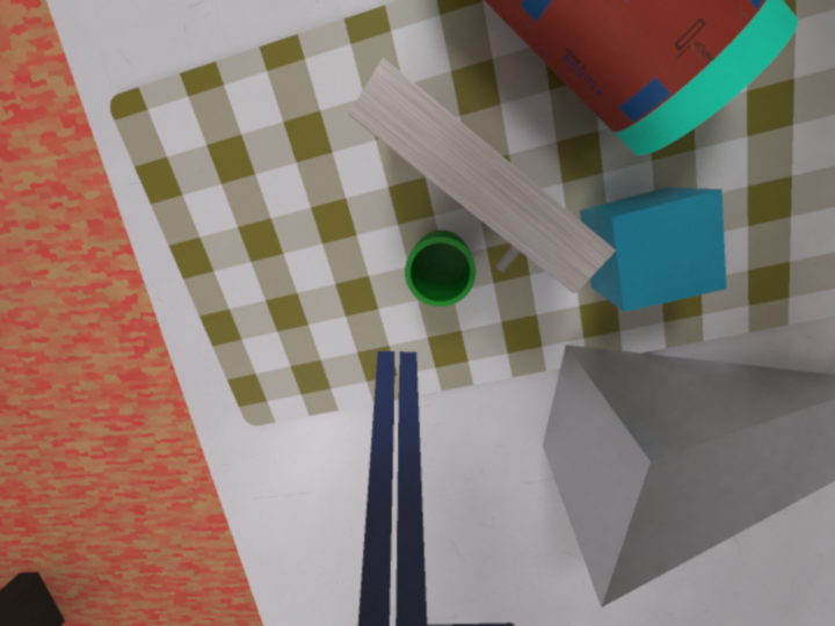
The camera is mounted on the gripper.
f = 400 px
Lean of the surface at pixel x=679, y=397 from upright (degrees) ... 0 deg
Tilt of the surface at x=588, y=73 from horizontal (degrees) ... 68 deg
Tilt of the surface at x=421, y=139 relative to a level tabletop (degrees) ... 0 deg
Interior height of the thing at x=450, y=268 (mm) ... 31 mm
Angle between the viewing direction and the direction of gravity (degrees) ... 19 deg
